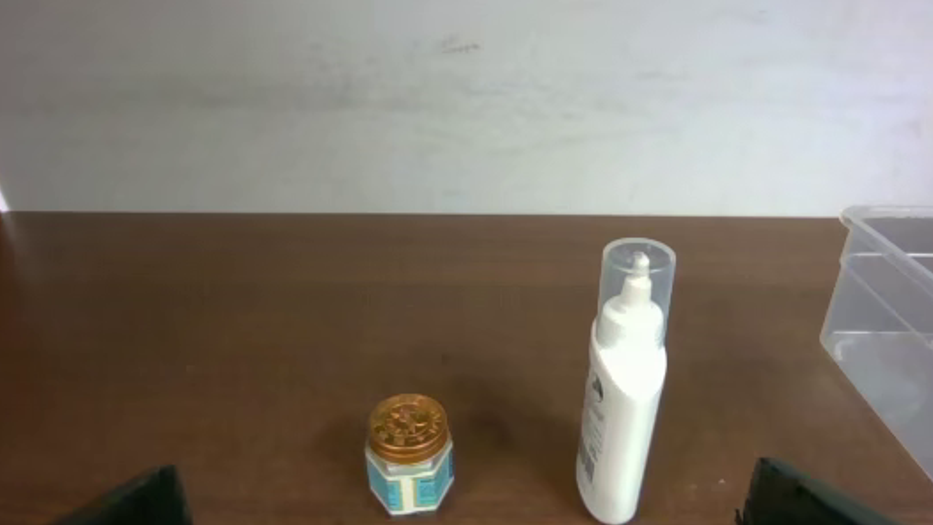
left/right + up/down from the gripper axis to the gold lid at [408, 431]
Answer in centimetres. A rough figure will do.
left: 3 centimetres, down: 11 centimetres
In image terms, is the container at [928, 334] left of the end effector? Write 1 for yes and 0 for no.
0
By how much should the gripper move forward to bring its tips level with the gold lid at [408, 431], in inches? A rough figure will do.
~6 inches
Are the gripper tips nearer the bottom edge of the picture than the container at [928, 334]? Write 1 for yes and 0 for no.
1
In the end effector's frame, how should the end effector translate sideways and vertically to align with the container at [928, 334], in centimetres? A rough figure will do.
right: 25 centimetres, down: 9 centimetres
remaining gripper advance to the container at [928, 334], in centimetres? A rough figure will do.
~20 centimetres
